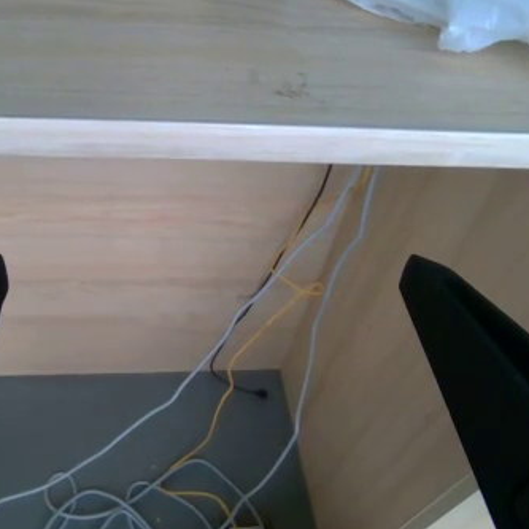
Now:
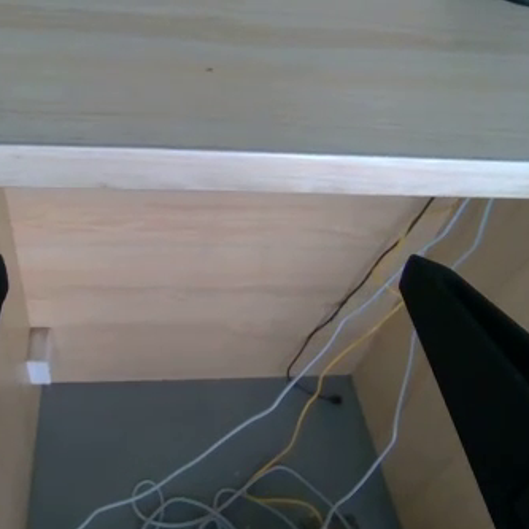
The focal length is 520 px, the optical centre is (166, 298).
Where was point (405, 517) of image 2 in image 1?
[318, 511]
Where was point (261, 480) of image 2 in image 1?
[176, 473]
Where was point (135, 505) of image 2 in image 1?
[47, 497]
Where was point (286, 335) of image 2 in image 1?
[205, 329]
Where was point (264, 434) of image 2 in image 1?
[184, 427]
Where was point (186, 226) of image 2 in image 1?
[79, 217]
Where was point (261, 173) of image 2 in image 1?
out of view
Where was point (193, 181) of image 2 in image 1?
out of view
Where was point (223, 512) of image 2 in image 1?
[133, 504]
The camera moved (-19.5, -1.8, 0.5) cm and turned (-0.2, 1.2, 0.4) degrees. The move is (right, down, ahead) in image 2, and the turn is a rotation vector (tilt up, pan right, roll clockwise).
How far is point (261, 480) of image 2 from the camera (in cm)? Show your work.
In image 1: (176, 473)
Lens distortion: small
Without the rotation = (176, 473) rotated by (0.2, -1.2, -0.4) degrees = (166, 471)
Disparity in x = 166 - 261 = -95 px
Pixels from centre = 166 - 166 = 0 px
Depth = (focal length * move right - pixels from centre * move ahead) / disparity = (520 * (-19.5) - 0 * 0.5) / (-95) = (-10140 - 0) / (-95) = -10140 / (-95) = 106.7 cm
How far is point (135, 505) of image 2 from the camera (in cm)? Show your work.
In image 1: (47, 497)
Lens distortion: small
Without the rotation = (47, 497) rotated by (0.2, -1.2, -0.4) degrees = (37, 497)
Disparity in x = 37 - 135 = -98 px
Pixels from centre = 37 - 166 = -129 px
Depth = (focal length * move right - pixels from centre * move ahead) / disparity = (520 * (-19.5) - (-129) * 0.5) / (-98) = (-10140 - (-64.5)) / (-98) = -10075.5 / (-98) = 102.8 cm
